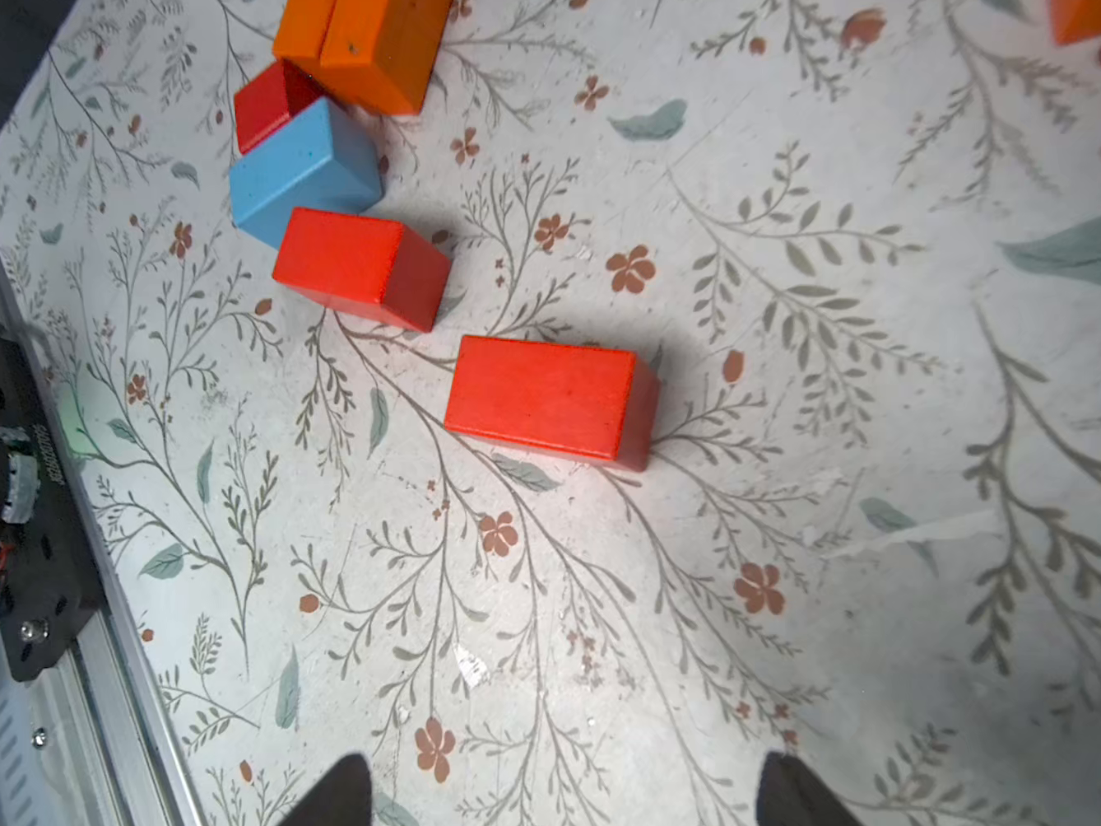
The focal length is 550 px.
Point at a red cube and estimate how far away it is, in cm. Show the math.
Position in the image: (268, 103)
Edge pixels: (235, 129), (304, 73)
Size in pixels = √((304 − 235)² + (129 − 73)²) = 89 px
True size ≈ 3.7 cm
Distance = focal length × true size ÷ size in pixels = 550 × 3.7 ÷ 89 = 22.9 cm
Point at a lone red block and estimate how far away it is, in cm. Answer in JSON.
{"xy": [547, 397], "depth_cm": 16.1}
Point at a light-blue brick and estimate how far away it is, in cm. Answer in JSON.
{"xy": [302, 171], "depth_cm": 21.7}
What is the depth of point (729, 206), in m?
0.18
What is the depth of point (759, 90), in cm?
17.7
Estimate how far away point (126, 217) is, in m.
0.32
